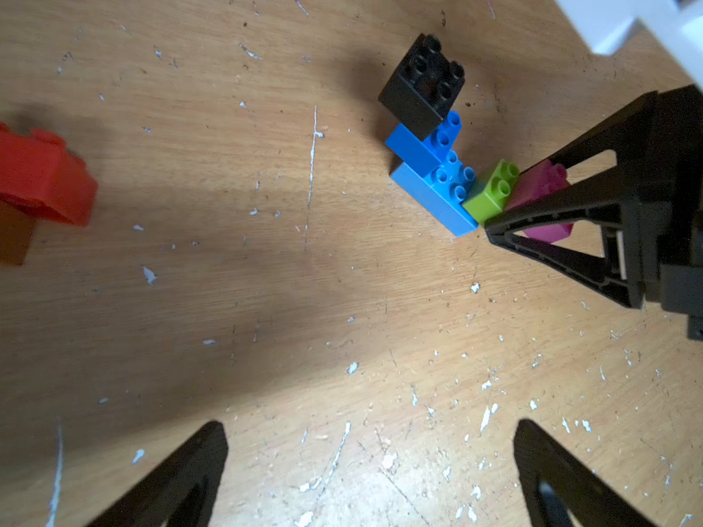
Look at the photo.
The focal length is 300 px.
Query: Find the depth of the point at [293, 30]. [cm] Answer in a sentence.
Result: From the viewpoint of this photo, the point at [293, 30] is 18.4 cm away.
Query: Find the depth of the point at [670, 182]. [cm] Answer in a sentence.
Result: From the viewpoint of this photo, the point at [670, 182] is 10.3 cm away.
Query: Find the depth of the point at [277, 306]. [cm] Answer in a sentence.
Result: From the viewpoint of this photo, the point at [277, 306] is 15.6 cm away.
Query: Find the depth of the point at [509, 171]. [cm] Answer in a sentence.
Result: From the viewpoint of this photo, the point at [509, 171] is 18.1 cm away.
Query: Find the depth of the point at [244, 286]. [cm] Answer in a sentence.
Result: From the viewpoint of this photo, the point at [244, 286] is 15.2 cm away.
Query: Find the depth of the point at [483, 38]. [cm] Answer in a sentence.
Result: From the viewpoint of this photo, the point at [483, 38] is 25.4 cm away.
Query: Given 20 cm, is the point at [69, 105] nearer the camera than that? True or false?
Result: true
